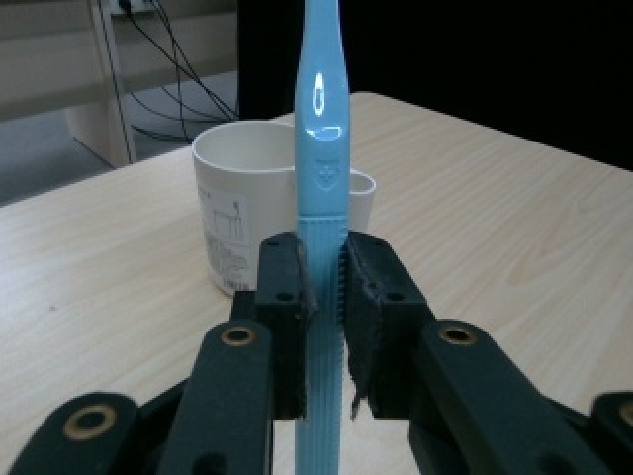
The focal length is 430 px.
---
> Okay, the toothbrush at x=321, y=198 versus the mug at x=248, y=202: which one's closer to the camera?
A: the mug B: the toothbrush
B
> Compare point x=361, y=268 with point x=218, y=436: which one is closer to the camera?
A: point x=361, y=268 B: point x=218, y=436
B
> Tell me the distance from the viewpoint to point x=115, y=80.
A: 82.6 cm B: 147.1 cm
B
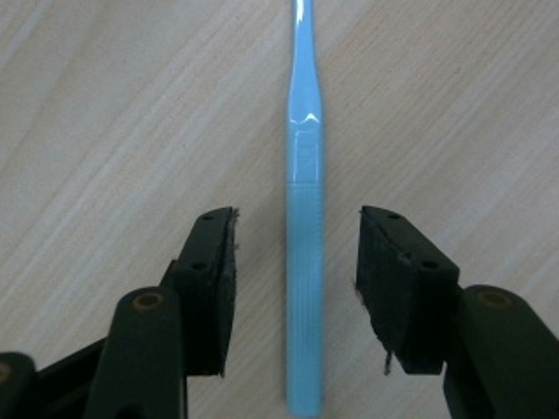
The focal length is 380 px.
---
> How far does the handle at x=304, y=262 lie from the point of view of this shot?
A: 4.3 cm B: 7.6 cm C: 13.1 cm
C
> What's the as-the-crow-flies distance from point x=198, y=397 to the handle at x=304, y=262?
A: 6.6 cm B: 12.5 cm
A
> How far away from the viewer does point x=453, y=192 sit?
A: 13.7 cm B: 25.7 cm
A
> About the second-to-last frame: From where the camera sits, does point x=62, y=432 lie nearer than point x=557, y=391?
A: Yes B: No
A
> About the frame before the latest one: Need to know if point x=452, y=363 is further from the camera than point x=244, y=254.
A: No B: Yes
A
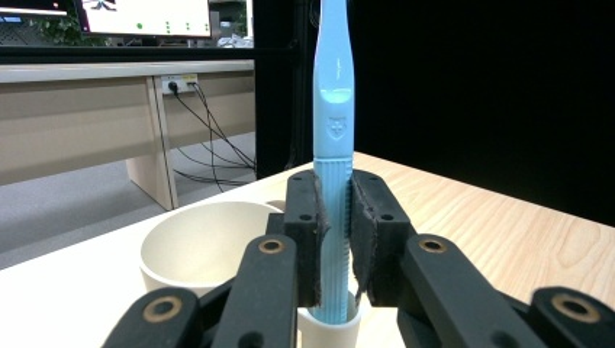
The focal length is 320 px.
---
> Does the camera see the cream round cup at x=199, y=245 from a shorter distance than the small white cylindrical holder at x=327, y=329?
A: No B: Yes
A
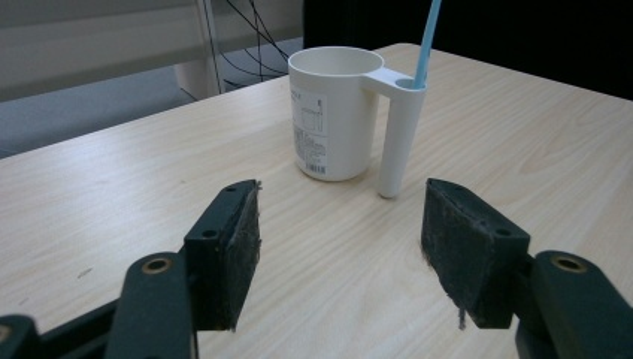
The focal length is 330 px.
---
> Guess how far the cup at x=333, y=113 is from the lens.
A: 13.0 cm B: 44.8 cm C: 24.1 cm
C
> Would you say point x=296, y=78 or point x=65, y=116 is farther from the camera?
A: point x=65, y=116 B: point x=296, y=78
A
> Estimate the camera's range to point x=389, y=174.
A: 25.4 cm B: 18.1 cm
A
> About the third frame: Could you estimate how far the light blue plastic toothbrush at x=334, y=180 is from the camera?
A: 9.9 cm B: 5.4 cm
A
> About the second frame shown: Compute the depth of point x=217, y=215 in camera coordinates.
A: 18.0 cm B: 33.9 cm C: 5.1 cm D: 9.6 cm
D
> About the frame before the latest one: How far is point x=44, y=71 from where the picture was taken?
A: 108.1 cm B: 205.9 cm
A
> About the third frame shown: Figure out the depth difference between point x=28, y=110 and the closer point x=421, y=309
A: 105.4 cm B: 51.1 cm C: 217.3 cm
A
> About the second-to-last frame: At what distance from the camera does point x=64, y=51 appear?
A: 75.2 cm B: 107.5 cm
A
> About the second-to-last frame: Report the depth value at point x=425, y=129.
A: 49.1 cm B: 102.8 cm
B
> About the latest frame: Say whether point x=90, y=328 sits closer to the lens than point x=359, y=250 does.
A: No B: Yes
B
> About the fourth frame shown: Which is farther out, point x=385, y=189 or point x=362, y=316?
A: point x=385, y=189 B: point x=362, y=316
A
